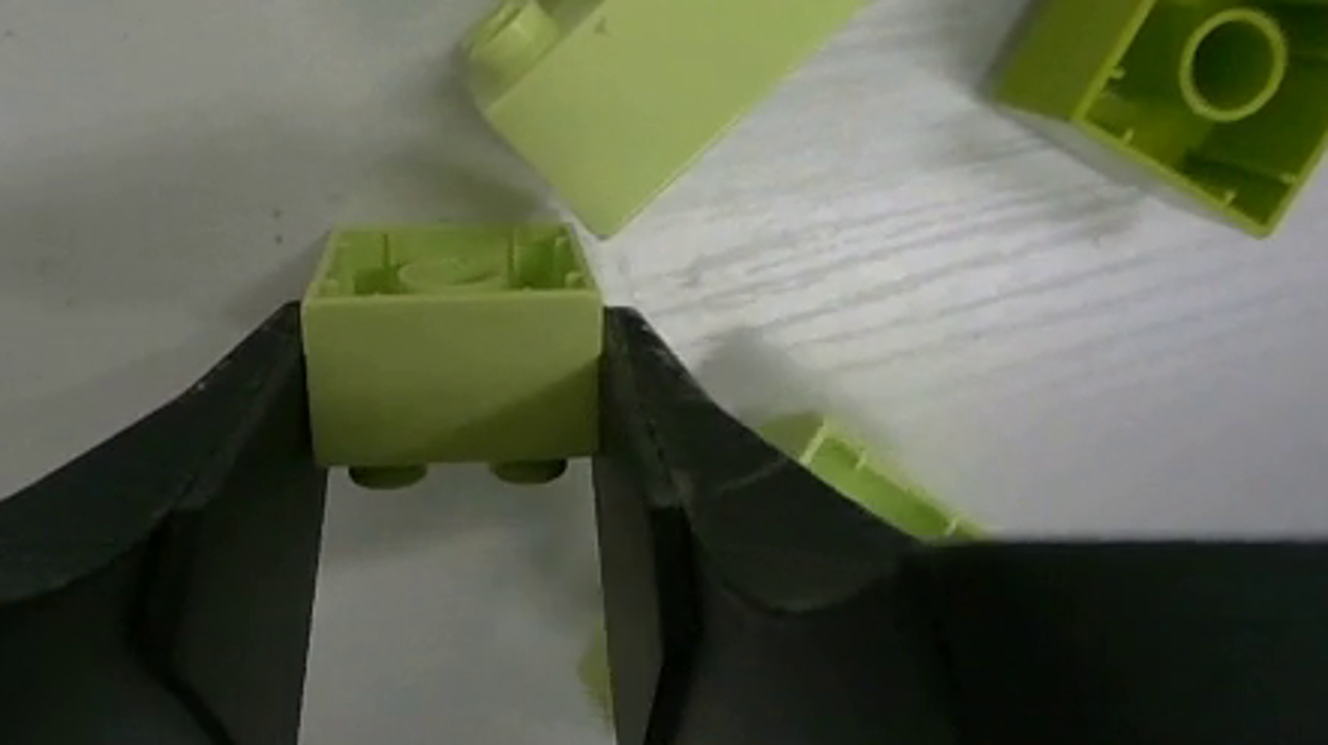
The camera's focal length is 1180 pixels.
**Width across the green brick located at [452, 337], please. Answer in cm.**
~3.2 cm

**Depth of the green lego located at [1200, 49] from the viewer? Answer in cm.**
~14.5 cm

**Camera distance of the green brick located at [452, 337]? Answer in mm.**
~128 mm

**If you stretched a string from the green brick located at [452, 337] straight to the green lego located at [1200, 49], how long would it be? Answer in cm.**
~9.9 cm

